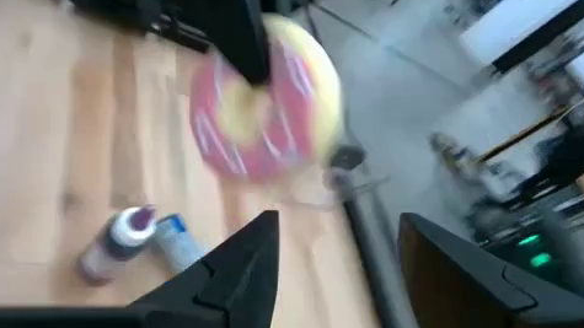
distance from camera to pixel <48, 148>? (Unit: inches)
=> Roughly 15.6in.
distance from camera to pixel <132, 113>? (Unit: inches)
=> Roughly 19.0in.
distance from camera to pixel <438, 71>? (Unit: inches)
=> Roughly 192.8in.
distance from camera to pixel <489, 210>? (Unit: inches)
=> Roughly 131.4in.
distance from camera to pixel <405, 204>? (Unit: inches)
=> Roughly 102.9in.
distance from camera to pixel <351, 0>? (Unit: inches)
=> Roughly 170.1in.
